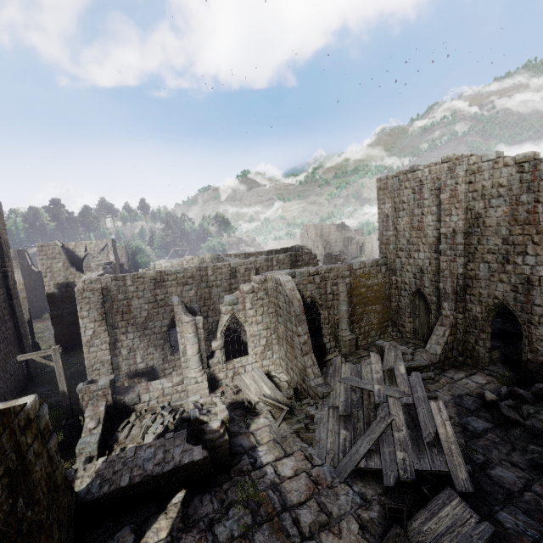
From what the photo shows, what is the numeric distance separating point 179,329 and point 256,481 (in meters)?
7.74

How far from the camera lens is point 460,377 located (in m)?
14.7

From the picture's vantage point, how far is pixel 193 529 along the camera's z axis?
806 cm

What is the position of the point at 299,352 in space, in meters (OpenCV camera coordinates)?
(1.43, 4.20, 14.06)

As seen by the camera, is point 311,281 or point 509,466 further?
point 311,281

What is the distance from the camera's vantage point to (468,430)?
11.0 meters

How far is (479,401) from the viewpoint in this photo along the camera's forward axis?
41.4 feet

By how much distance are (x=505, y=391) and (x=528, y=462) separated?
372 cm

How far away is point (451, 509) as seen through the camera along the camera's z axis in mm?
7258

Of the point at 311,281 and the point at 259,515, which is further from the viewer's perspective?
the point at 311,281

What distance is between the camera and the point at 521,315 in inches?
527

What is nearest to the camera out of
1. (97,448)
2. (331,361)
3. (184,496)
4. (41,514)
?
(41,514)

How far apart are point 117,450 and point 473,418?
1495 centimetres

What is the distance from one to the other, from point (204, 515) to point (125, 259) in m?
42.0

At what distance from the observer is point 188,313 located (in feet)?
47.7

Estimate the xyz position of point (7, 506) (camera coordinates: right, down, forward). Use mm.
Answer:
(-5008, 4445, 5145)

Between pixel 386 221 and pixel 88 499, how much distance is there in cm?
2110

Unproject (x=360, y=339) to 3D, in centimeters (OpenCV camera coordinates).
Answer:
(642, 495, 1967)

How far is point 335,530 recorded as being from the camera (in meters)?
7.72

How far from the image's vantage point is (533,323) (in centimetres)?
1301

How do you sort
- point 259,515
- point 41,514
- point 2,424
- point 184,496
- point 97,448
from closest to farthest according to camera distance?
point 2,424 → point 41,514 → point 259,515 → point 184,496 → point 97,448

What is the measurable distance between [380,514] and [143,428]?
9.66m

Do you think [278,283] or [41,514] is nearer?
[41,514]
